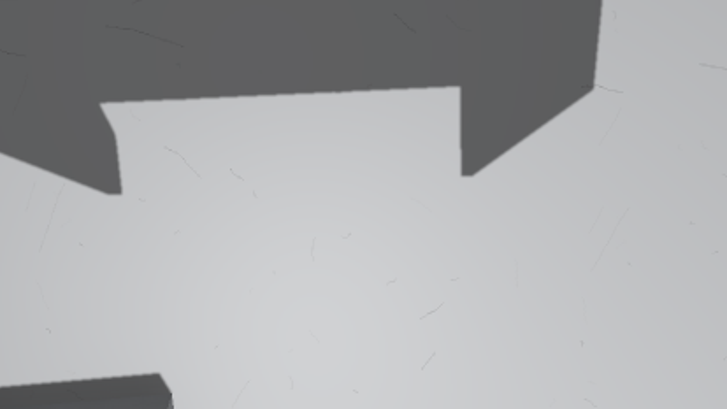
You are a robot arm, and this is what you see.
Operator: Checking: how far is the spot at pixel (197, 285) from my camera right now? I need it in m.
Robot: That's 0.201 m.
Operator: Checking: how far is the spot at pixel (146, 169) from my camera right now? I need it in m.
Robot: That's 0.191 m.
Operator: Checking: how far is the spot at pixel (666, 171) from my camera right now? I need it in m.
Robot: That's 0.217 m.
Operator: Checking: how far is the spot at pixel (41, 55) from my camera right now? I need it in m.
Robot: That's 0.180 m.
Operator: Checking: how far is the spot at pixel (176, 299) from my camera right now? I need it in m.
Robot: That's 0.201 m.
